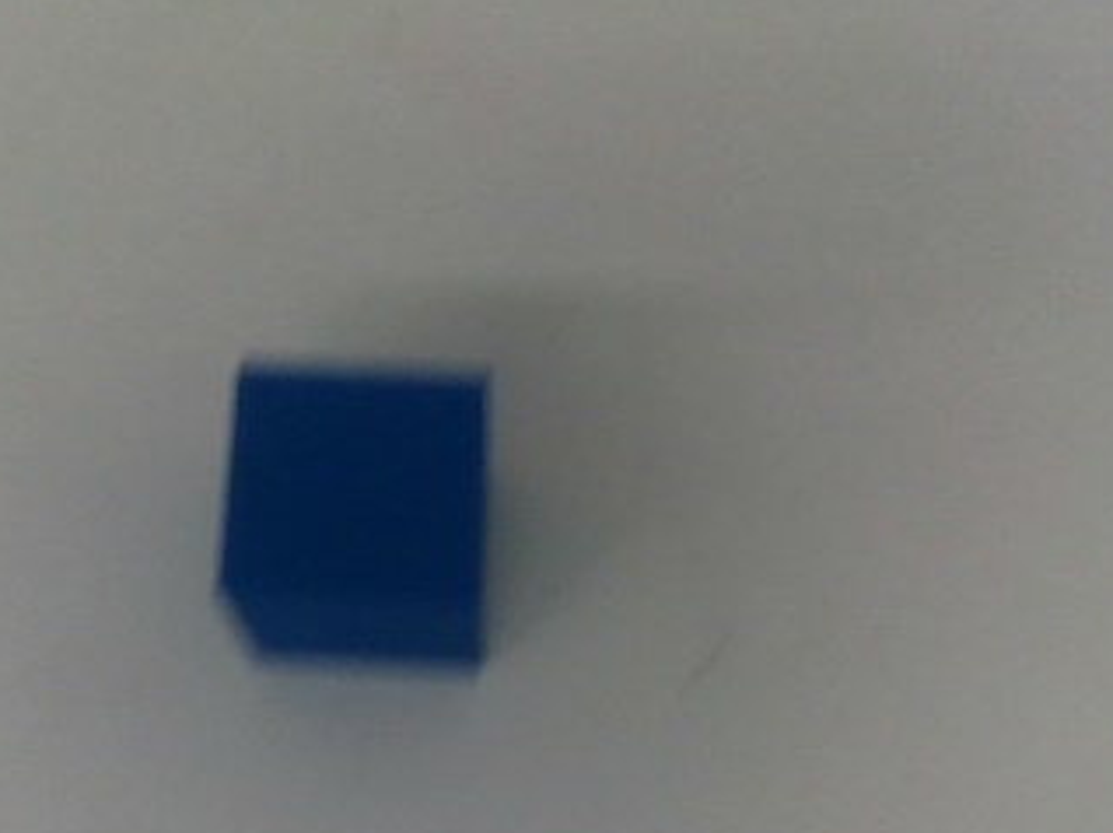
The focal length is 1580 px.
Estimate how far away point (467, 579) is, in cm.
29.3
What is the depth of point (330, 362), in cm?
36.5
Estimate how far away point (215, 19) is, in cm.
39.9
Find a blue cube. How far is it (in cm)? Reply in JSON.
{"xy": [358, 516], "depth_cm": 29.7}
